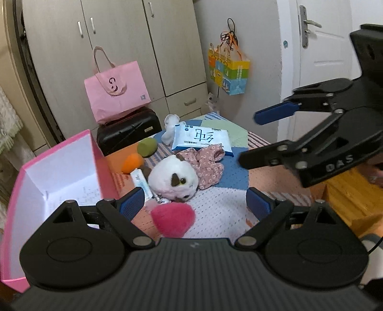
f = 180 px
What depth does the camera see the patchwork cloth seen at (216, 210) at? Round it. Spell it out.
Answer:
twenty-seven centimetres
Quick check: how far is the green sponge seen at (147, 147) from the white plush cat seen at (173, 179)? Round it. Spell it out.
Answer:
seventeen centimetres
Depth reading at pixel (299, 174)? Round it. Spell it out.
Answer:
ten centimetres
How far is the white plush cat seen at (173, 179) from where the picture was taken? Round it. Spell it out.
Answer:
twenty-five centimetres
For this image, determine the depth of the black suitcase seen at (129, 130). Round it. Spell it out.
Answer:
eighty-six centimetres
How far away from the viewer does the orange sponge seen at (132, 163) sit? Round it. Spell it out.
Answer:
thirty-four centimetres
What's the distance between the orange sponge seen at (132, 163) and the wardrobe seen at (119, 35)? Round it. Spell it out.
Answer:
eighty-four centimetres
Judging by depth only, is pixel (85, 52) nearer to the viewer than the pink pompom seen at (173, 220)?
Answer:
no
